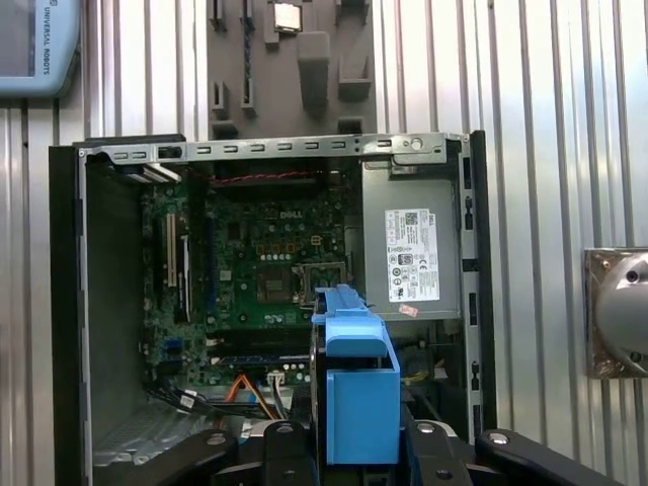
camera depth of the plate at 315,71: 38.3 centimetres
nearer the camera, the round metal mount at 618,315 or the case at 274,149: the case
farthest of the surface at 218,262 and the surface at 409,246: the surface at 218,262
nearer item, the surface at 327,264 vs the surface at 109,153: the surface at 109,153
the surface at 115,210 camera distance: 41.8 centimetres
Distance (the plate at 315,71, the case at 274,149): 10.9 centimetres
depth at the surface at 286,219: 48.1 centimetres
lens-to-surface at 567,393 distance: 49.4 centimetres
